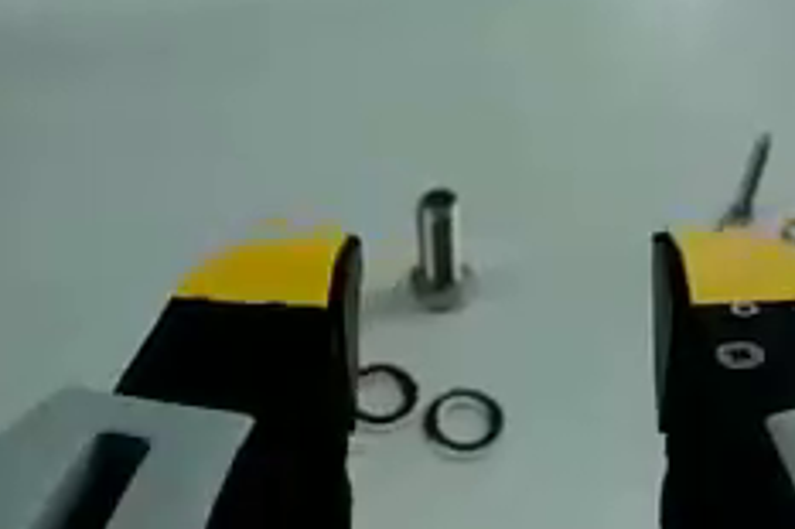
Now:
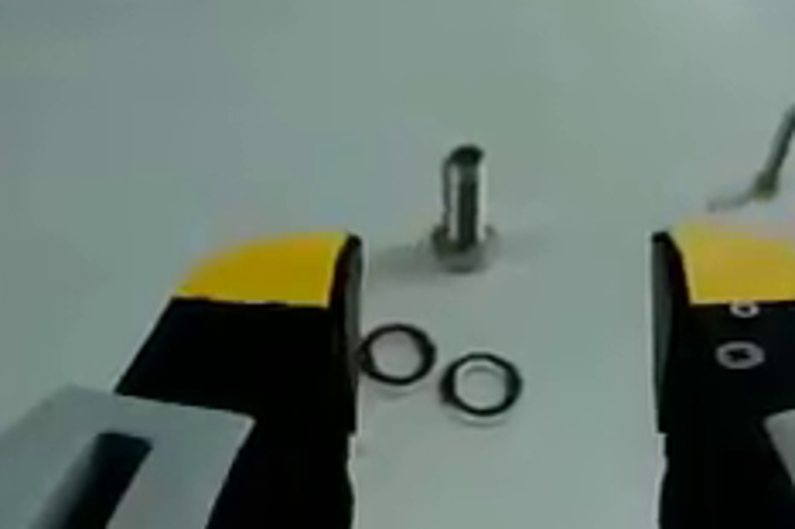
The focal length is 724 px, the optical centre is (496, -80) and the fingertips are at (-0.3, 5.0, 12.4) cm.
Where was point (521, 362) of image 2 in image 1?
[502, 399]
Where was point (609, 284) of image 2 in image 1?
[596, 307]
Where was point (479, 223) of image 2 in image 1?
[455, 263]
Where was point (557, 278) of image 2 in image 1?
[538, 312]
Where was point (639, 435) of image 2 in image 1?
[636, 444]
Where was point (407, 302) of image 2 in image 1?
[388, 341]
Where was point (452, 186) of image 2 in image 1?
[426, 227]
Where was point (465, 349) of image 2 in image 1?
[447, 387]
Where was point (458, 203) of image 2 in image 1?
[433, 244]
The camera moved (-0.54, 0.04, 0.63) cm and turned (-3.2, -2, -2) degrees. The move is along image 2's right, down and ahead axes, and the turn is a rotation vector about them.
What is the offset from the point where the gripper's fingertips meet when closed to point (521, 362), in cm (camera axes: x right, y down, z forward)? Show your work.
Match in image 1: (502, 399)
Lens distortion: too large to triangulate
Depth ≈ 27.0 cm
Right of the camera ≈ 1.0 cm
Down from the camera ≈ 19.1 cm
Offset = (right, down, depth) - fingertips = (1.0, 19.1, 27.0) - (-0.3, 5.0, 12.4) = (1.3, 14.1, 14.6) cm
Is that point where the fingertips would close? no
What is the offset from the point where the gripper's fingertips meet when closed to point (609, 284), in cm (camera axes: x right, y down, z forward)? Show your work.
Match in image 1: (596, 307)
Lens distortion: too large to triangulate
Depth ≈ 30.9 cm
Right of the camera ≈ 5.3 cm
Down from the camera ≈ 17.3 cm
Offset = (right, down, depth) - fingertips = (5.3, 17.3, 30.9) - (-0.3, 5.0, 12.4) = (5.6, 12.3, 18.5) cm
Is that point where the fingertips would close? no
